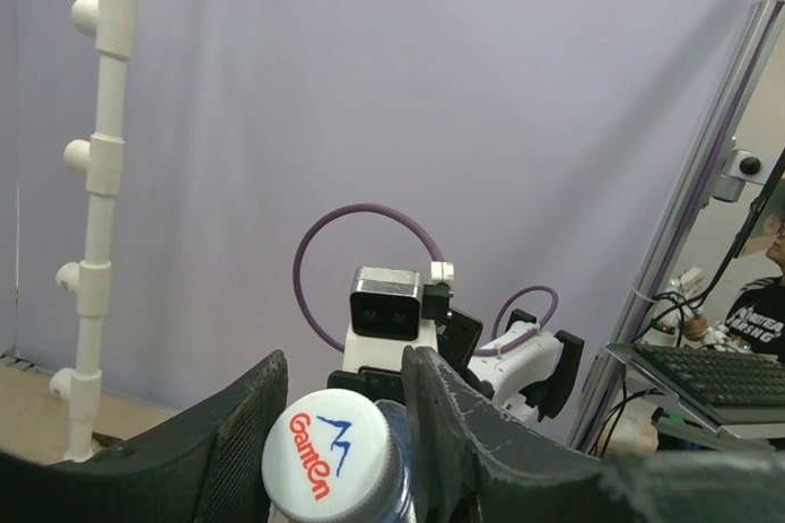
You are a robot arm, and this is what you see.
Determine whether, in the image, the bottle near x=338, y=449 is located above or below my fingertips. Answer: below
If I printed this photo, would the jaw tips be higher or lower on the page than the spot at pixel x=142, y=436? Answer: higher
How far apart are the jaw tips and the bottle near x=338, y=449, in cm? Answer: 5
